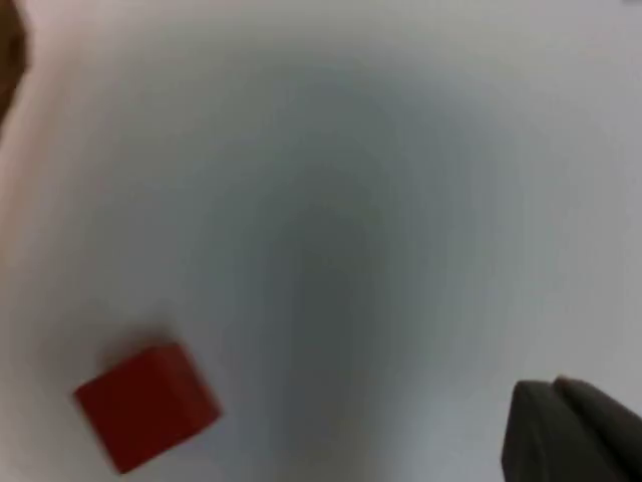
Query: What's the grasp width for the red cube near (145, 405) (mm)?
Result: 64
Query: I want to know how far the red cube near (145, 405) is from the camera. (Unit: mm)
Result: 310
